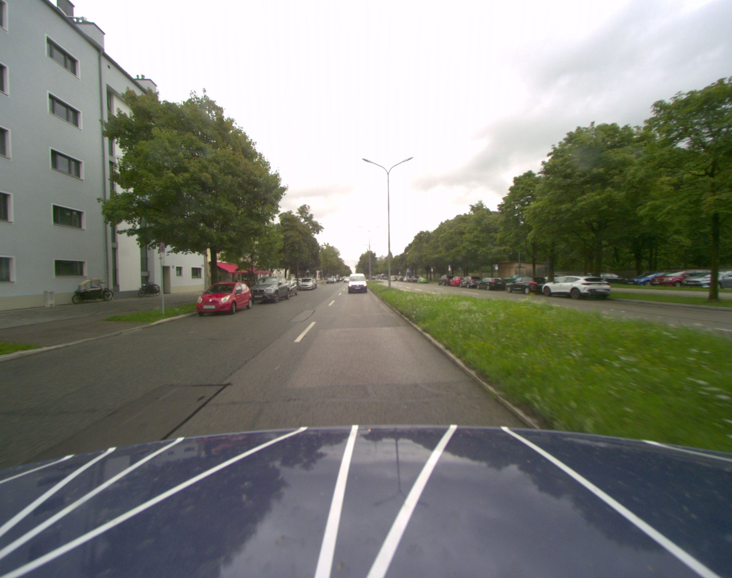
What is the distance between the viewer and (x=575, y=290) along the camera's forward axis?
18.9 m

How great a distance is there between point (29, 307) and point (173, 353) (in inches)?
520

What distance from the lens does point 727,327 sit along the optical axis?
394 inches

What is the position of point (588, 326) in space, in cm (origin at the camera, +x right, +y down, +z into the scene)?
(538, 91, 730)

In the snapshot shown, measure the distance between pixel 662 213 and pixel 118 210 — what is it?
2544 centimetres

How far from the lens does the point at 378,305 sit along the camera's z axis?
650 inches

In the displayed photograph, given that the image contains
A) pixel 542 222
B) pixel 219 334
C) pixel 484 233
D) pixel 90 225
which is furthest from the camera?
pixel 484 233

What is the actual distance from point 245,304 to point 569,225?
2059 centimetres

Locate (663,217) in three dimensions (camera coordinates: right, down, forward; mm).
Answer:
(13743, -3344, 13915)

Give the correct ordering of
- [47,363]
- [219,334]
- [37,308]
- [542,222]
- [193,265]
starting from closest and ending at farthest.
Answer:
1. [47,363]
2. [219,334]
3. [37,308]
4. [542,222]
5. [193,265]

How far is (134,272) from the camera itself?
20.6m

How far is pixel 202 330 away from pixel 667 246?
48.3 meters

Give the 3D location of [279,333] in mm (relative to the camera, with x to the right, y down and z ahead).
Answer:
(-2710, 1356, 8968)

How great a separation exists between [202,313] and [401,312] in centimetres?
849

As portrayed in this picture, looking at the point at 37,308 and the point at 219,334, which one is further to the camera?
the point at 37,308

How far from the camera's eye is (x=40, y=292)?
13820mm

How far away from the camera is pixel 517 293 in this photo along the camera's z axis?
25384mm

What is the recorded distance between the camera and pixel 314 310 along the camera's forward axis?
567 inches

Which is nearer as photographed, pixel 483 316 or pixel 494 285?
pixel 483 316

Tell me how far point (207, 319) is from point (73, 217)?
11280 millimetres

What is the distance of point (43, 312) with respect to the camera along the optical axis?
12882 millimetres

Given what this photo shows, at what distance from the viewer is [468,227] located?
43.7 metres
